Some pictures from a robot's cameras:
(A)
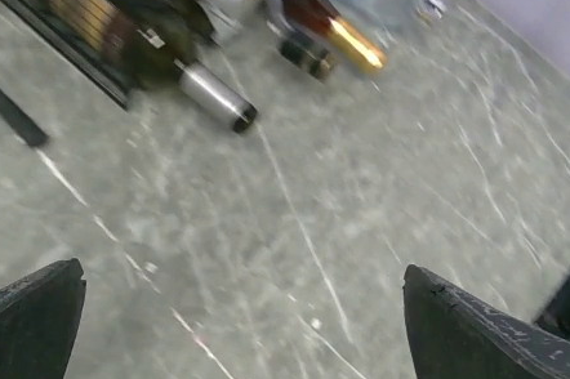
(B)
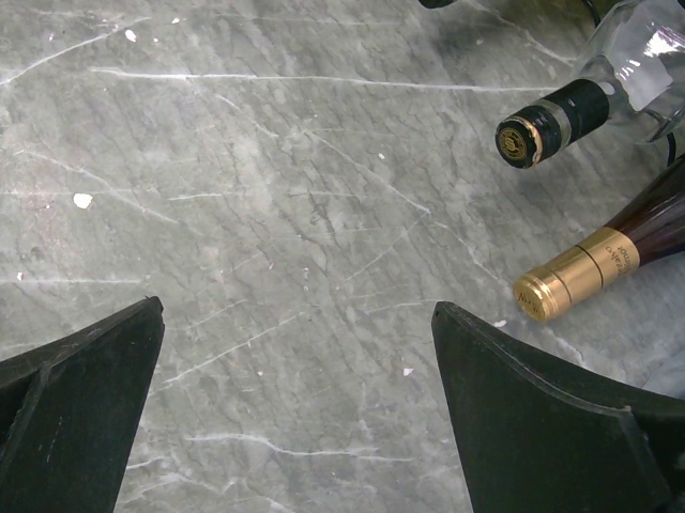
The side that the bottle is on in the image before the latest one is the left.
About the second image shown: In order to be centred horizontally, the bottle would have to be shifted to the left.
